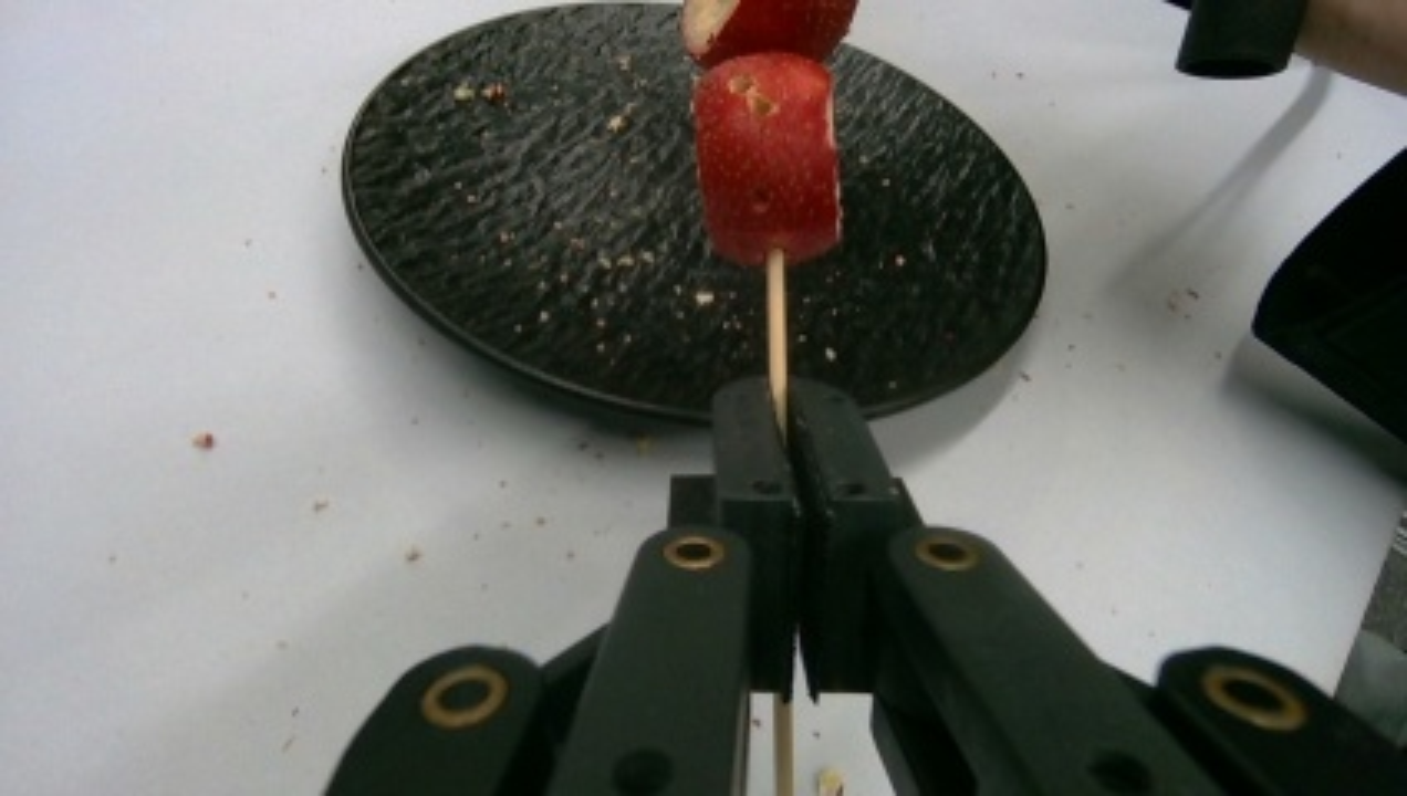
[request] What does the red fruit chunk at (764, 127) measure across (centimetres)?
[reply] Something like 1.8 cm.
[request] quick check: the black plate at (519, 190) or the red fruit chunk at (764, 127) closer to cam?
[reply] The nearer one is the red fruit chunk.
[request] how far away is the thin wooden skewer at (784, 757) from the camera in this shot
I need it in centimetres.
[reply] Roughly 9.1 cm from the viewpoint.
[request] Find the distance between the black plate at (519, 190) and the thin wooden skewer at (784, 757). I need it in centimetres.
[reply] About 17.6 cm, straight-line.
